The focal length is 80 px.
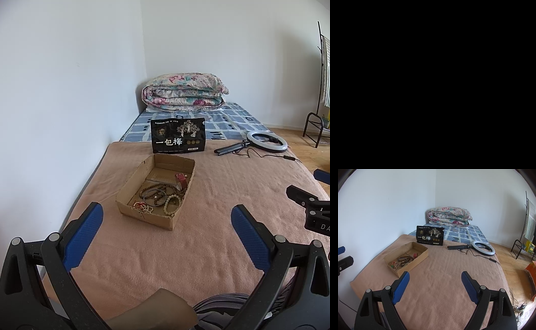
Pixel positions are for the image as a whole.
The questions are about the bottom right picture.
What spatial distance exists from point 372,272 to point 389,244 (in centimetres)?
33.6

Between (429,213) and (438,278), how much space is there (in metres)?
1.101

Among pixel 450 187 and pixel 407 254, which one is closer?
pixel 407 254

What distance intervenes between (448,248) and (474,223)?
1274mm

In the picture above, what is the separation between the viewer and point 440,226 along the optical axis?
1.151m

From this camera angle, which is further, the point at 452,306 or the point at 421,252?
the point at 421,252

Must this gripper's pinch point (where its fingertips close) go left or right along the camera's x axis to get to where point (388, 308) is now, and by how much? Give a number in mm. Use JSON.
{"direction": "left", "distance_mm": 44}

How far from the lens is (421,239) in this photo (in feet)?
2.095

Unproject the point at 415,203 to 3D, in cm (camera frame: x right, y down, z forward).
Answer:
(-26.1, -64.2, 85.5)

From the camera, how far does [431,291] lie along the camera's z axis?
30.9cm

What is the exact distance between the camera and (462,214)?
1021 mm

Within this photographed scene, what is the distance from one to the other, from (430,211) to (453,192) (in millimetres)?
757

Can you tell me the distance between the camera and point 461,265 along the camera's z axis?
0.450m

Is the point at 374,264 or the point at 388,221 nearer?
the point at 374,264

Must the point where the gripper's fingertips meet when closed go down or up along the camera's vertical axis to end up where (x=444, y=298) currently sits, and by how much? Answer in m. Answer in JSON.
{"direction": "down", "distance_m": 0.163}

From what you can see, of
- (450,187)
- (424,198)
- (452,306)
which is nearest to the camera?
(452,306)

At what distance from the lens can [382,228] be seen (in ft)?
1.678

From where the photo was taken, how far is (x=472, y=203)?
1233mm

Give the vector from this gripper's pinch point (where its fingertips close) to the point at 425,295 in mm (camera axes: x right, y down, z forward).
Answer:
(-44, 155, 161)

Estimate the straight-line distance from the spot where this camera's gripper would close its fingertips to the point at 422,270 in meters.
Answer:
0.303

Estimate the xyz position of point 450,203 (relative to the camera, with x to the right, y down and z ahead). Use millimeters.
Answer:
(327, -1018, 1381)

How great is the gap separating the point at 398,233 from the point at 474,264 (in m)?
0.756

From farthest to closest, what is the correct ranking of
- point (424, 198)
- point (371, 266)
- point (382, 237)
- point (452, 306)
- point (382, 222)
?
point (424, 198) > point (382, 237) > point (382, 222) > point (371, 266) > point (452, 306)

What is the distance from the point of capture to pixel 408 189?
2.050ft

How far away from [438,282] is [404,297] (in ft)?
0.584

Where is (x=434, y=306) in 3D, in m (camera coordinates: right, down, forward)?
(-0.004, 0.221, 0.249)

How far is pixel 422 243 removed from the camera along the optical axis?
0.659 metres
